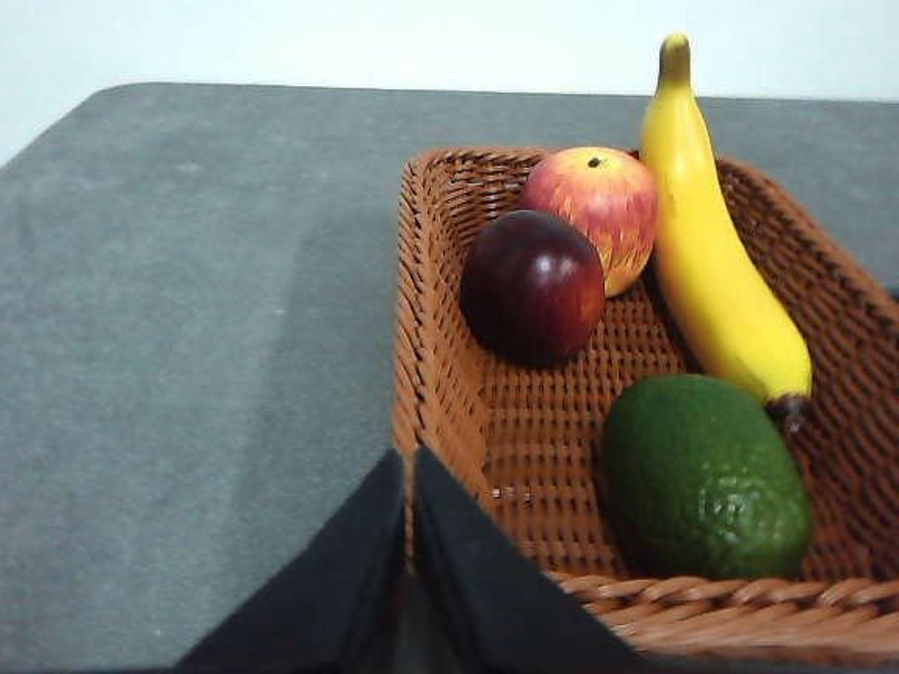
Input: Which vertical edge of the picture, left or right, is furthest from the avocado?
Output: left
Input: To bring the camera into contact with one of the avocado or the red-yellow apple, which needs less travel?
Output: the avocado
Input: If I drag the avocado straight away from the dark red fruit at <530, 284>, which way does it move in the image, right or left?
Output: right
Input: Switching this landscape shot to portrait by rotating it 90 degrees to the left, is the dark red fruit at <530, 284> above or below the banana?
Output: below
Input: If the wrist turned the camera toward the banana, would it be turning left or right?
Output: right
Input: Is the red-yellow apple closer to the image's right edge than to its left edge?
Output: yes
